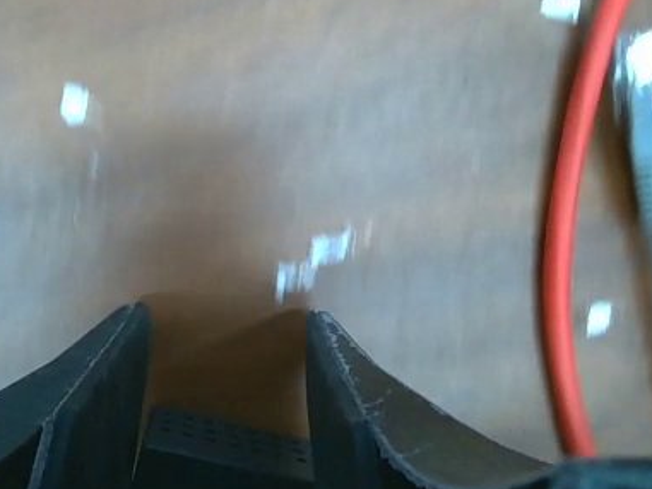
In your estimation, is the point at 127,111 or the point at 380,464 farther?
the point at 127,111

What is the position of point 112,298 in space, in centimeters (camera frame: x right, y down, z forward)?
(-4.8, 1.2, 14.8)

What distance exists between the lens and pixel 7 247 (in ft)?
0.467

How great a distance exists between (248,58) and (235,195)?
3.1cm

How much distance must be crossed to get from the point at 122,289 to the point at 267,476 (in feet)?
0.169

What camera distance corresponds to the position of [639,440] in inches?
6.87

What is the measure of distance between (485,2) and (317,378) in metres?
0.098

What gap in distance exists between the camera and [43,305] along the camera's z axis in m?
0.145

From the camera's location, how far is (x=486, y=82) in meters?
0.160

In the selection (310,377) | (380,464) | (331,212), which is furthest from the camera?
(331,212)

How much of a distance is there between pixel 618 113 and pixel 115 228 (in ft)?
0.402

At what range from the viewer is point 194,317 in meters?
0.152

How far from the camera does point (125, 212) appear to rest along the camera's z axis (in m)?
0.147

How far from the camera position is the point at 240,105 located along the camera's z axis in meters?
0.149

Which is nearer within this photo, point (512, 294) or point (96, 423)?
point (96, 423)

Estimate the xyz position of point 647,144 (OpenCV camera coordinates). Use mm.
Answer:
(75, -24, 162)

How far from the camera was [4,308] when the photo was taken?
0.143m

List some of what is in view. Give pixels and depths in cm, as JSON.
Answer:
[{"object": "switch", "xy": [226, 467], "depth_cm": 13.3}]
